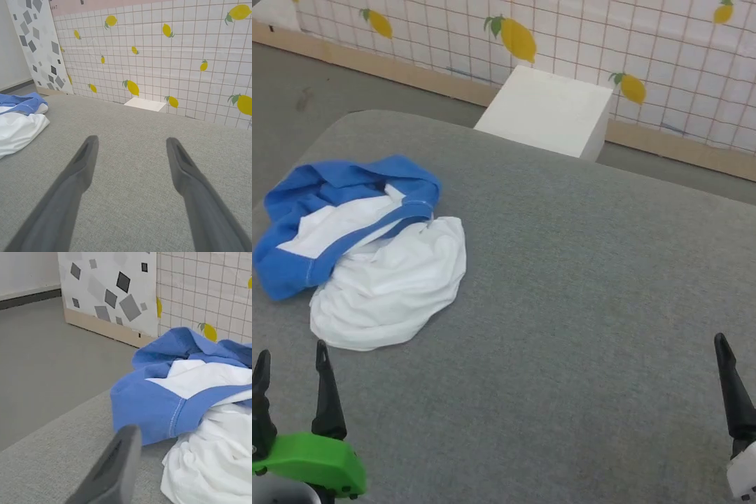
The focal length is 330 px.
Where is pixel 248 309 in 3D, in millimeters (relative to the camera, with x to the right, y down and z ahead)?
(397, -228, 1060)

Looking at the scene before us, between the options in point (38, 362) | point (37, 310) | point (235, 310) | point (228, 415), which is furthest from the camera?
point (37, 310)

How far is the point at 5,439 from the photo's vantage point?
3.263ft

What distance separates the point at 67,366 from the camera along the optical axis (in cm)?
138.2

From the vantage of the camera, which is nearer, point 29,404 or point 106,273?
point 29,404

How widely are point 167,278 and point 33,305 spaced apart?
106.4cm

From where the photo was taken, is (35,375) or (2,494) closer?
(2,494)

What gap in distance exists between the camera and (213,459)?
26.2 cm

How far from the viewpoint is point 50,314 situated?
191.3 centimetres

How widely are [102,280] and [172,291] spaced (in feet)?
1.160

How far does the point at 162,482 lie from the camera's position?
28.5cm

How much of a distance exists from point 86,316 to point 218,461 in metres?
1.451

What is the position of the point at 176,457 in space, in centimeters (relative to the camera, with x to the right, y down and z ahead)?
(4.3, 6.9, 28.5)

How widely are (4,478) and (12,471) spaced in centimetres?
1.0

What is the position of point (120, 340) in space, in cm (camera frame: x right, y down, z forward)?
(-2.3, -16.8, 155.3)

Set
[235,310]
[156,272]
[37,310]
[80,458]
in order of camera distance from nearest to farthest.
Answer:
[80,458], [235,310], [156,272], [37,310]

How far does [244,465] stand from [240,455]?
1.3 centimetres

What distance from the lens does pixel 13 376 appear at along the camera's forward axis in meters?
1.341

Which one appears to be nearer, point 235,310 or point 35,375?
point 235,310

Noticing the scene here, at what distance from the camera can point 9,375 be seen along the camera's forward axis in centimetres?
134.3

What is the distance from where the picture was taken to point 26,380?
4.283 ft

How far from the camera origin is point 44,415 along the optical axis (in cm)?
108.6

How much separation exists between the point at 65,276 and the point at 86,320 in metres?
0.203
